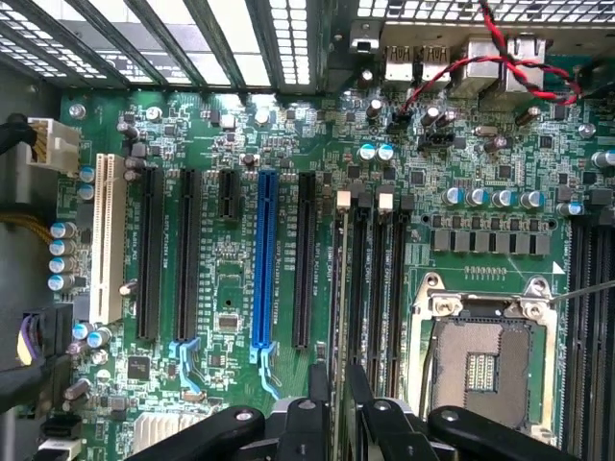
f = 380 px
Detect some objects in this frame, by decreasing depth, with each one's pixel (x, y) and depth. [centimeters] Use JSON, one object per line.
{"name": "silver cylindrical capacitor", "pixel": [80, 387], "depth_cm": 19.8}
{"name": "green computer motherboard", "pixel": [466, 201], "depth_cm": 19.8}
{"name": "silver cylindrical capacitor", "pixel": [99, 338], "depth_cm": 19.5}
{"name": "silver cylindrical capacitor", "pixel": [58, 264], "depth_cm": 19.4}
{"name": "black PCIe slot", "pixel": [189, 203], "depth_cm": 19.4}
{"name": "blue PCIe slot", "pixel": [268, 181], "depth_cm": 19.4}
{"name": "black PCIe slot", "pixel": [147, 305], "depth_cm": 19.3}
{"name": "black PCIe slot", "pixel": [307, 181], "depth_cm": 19.2}
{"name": "silver cylindrical capacitor", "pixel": [454, 196], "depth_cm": 19.1}
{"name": "silver cylindrical capacitor", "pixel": [126, 129], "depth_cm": 19.1}
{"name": "silver cylindrical capacitor", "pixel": [604, 158], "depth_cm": 19.1}
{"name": "silver cylindrical capacitor", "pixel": [478, 197], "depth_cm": 19.1}
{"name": "silver cylindrical capacitor", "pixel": [530, 200], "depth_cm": 19.1}
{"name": "silver cylindrical capacitor", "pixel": [569, 209], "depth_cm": 19.0}
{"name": "silver cylindrical capacitor", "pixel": [374, 109], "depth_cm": 18.9}
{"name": "silver cylindrical capacitor", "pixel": [431, 113], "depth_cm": 18.8}
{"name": "white PCI slot", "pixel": [110, 187], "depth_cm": 18.8}
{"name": "silver cylindrical capacitor", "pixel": [495, 144], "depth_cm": 18.8}
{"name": "silver cylindrical capacitor", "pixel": [449, 117], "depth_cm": 18.7}
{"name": "silver cylindrical capacitor", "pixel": [530, 113], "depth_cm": 18.6}

